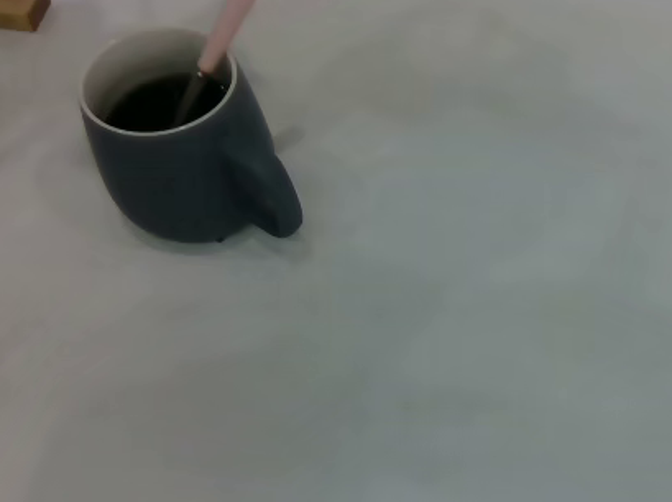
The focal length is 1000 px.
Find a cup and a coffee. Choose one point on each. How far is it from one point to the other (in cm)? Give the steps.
Cup: at (202, 179), depth ≈ 53.0 cm
Coffee: at (148, 109), depth ≈ 56.5 cm
Offset in the image plane ≈ 6.1 cm
Depth offset = 56.5 − 53.0 = 3.5 cm
Straight-line distance = √(offset in the image plane² + depth offset²) = √(6.1² + 3.5²) = 7.0 cm
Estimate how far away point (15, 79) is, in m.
0.648
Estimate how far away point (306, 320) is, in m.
0.558
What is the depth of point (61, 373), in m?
0.539
